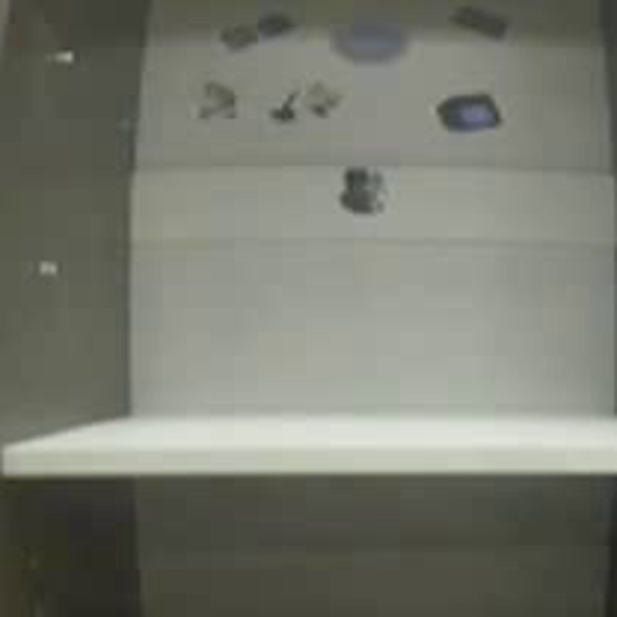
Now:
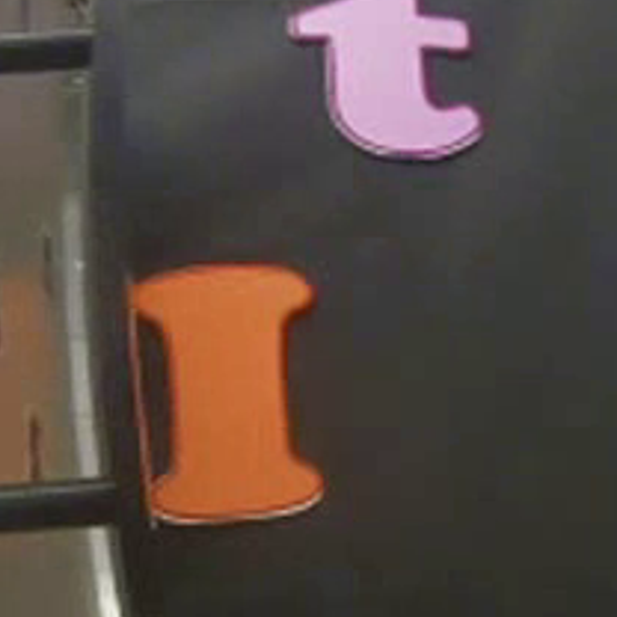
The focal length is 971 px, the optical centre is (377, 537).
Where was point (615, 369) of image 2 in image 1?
out of view
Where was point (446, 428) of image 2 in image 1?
out of view
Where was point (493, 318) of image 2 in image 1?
out of view
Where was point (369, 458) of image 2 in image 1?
out of view
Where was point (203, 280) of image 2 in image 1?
out of view
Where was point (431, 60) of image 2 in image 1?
out of view
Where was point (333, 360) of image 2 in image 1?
out of view
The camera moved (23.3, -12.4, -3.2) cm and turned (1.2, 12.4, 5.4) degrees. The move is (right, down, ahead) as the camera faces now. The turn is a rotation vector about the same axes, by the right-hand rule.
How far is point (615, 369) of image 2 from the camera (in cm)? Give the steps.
In image 1: out of view, so can't triangulate
Estimated depth ≈ 104.2 cm
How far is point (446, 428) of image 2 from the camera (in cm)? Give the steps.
In image 1: out of view, so can't triangulate
Estimated depth ≈ 100.2 cm
